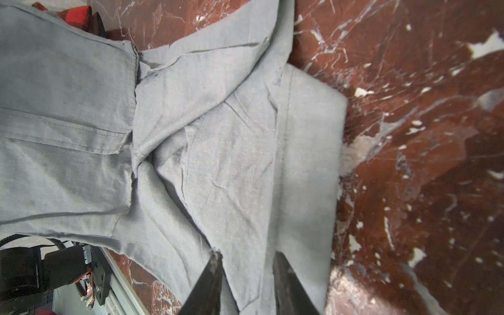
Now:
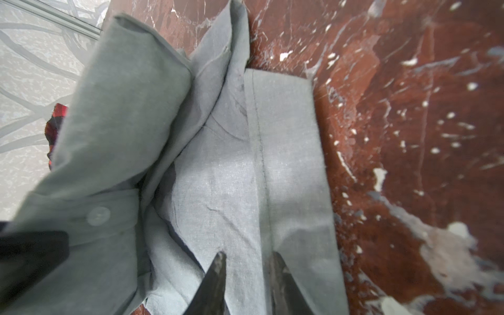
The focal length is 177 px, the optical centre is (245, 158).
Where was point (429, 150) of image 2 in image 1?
[474, 257]
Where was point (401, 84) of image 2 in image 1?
[476, 190]
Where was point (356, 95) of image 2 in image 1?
[426, 176]
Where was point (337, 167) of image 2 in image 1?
[379, 230]
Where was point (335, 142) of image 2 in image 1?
[386, 208]
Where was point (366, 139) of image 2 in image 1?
[418, 220]
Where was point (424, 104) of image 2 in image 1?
[490, 219]
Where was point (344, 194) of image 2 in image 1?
[377, 255]
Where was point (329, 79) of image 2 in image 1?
[404, 146]
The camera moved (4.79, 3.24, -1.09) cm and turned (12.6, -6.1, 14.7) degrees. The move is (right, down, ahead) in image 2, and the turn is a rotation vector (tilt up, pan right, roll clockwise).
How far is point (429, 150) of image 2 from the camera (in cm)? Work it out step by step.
Same point in image 1: (474, 257)
Lens distortion: small, but non-square pixels can throw off triangulation
Estimated depth ~ 7.3 cm
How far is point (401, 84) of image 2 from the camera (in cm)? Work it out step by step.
Same point in image 1: (476, 190)
Lens distortion: small
Corrected for the turn = (476, 190) rotated by (-12.6, 6.1, -14.7) degrees = (550, 164)
Disparity in x = 550 - 401 = 149 px
Pixels from centre = 550 - 245 = 305 px
Depth = (focal length * move right - pixels from centre * move ahead) / disparity = (177 * 4.79 - 305 * (-1.09)) / 149 = (847.83 - (-332.45)) / 149 = 1180.28 / 149 = 7.9 cm
